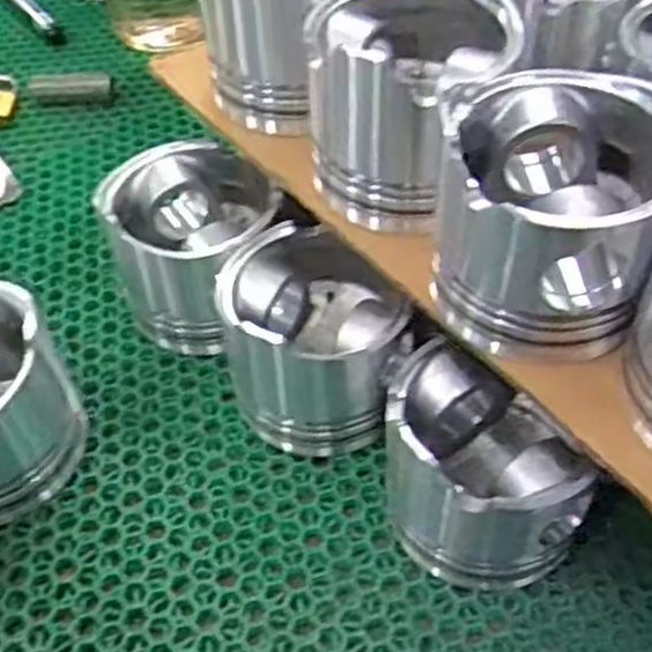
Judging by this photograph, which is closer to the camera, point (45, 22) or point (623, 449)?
point (623, 449)

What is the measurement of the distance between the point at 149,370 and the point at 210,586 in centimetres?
13.1

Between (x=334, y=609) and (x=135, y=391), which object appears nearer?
(x=334, y=609)

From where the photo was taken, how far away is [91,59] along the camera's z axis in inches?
25.57

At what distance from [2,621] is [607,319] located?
0.289 m

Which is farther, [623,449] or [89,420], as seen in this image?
[89,420]

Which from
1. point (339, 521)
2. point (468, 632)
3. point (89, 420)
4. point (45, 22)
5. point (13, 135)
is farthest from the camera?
point (45, 22)

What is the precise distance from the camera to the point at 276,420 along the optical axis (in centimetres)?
42.4

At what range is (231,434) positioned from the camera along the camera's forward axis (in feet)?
1.409

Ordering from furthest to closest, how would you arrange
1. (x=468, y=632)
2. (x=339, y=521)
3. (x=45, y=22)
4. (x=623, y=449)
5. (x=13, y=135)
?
(x=45, y=22) > (x=13, y=135) > (x=339, y=521) > (x=468, y=632) > (x=623, y=449)

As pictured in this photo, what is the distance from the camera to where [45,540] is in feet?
1.290

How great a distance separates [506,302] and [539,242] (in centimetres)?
3.2

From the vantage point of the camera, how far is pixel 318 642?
35.8cm

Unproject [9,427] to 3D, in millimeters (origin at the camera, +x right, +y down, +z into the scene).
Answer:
(-144, 47, 387)

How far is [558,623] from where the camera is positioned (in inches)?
14.13

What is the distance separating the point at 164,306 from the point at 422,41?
0.629 feet

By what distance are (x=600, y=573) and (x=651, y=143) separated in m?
0.192

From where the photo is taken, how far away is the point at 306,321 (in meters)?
0.439

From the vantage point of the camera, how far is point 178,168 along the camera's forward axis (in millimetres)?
465

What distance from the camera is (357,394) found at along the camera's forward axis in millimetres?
401

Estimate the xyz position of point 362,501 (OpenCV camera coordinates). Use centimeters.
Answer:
(1.8, 8.5, 40.1)

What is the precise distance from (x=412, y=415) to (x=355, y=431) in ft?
0.216

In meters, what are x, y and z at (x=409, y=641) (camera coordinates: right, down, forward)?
(0.037, 0.137, 0.355)
